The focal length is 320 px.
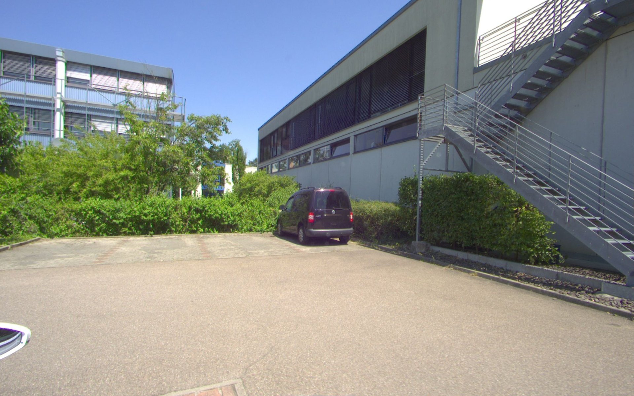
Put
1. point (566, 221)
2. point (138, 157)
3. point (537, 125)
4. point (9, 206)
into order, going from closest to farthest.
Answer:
point (566, 221) < point (537, 125) < point (9, 206) < point (138, 157)

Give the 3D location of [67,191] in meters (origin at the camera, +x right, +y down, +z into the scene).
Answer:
(-9.50, -0.46, 12.35)

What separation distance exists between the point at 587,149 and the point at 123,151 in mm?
15119

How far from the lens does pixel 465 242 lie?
25.5 feet

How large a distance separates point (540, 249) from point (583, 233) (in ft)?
3.15

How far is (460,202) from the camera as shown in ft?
25.7

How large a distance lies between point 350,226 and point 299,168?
15258 mm

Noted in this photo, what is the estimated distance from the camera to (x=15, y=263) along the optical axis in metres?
7.13

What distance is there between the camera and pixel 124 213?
11.9 metres

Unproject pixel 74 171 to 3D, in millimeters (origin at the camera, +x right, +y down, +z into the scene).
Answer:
(-9142, -1195, 12180)

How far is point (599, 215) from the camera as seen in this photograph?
6166 millimetres

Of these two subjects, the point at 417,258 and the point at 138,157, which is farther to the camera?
the point at 138,157

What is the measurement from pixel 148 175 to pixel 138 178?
818mm

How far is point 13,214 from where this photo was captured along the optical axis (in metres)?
10.9

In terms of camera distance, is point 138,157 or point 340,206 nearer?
point 340,206

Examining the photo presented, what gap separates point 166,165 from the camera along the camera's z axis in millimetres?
14631

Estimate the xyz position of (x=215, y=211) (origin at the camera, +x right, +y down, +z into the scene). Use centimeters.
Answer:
(-409, 28, 1302)

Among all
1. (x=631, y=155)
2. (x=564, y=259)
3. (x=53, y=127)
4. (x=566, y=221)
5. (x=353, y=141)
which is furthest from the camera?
(x=53, y=127)

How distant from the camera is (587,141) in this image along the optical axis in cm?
746

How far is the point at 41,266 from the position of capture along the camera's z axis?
6.90 m

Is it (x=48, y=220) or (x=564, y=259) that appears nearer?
(x=564, y=259)

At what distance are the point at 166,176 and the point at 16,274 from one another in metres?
9.39

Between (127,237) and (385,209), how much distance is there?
930cm
